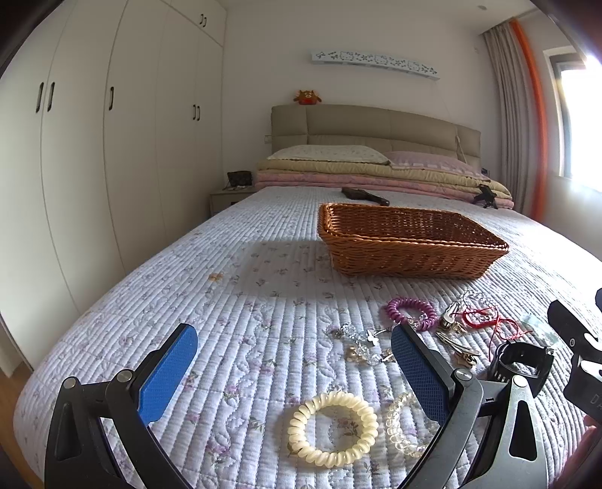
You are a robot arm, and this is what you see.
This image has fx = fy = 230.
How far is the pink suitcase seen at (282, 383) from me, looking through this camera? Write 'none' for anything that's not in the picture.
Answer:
none
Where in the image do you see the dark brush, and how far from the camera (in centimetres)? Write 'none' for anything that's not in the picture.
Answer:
(363, 196), 86.7 cm
